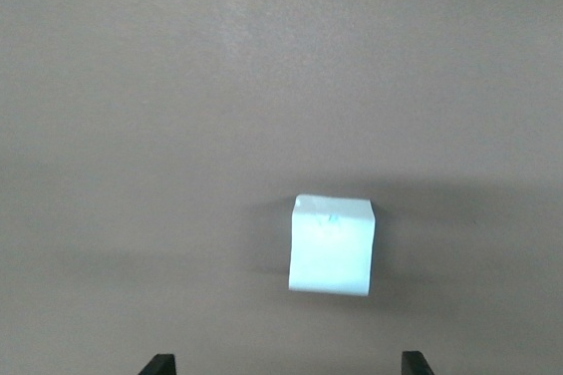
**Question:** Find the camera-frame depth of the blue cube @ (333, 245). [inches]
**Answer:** 10.6 inches

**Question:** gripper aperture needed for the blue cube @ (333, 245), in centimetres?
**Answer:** 5.6 centimetres

